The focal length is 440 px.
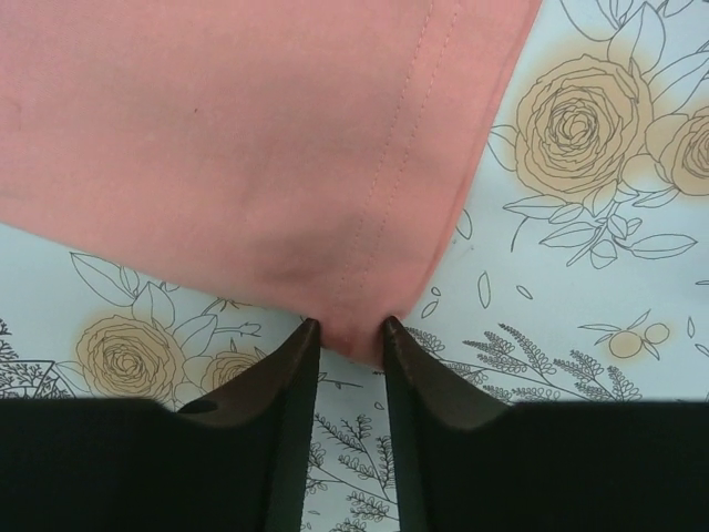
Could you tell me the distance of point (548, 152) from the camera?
0.131m

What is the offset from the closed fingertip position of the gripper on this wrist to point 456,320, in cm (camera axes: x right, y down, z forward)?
(3.7, -0.2, 0.1)

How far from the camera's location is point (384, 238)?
5.49 inches

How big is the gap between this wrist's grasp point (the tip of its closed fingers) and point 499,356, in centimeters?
5.4

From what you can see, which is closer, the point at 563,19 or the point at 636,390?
the point at 563,19

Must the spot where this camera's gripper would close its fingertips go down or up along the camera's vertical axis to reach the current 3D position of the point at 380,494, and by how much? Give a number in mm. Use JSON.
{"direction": "down", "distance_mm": 73}

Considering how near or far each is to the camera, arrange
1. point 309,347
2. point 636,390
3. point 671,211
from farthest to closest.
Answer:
point 636,390
point 671,211
point 309,347

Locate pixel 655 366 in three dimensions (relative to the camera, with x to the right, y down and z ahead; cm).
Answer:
(10.8, 3.4, 15.5)

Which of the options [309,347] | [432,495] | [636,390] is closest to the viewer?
[432,495]

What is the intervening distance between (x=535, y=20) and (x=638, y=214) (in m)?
0.067

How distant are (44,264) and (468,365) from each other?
15.1 centimetres

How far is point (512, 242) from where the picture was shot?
0.141 m

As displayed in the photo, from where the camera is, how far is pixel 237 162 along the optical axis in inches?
5.29

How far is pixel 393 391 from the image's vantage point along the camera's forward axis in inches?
3.99

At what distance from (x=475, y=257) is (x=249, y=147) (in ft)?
0.261

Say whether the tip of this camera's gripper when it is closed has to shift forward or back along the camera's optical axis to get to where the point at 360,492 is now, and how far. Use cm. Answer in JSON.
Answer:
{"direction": "forward", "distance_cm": 2.8}

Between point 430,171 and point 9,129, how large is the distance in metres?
0.131

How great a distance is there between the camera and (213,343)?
156 mm

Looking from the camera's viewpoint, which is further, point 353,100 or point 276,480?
point 353,100

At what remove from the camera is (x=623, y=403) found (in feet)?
0.112

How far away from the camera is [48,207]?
141mm

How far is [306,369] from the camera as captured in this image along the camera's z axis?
108 millimetres

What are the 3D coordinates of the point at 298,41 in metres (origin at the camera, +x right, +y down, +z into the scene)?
(-0.016, -0.065, 0.123)

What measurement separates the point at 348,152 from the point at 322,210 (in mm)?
19

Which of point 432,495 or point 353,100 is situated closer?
point 432,495

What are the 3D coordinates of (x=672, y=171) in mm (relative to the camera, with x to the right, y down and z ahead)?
(98, -31, 132)

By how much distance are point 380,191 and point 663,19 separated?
3.56 inches
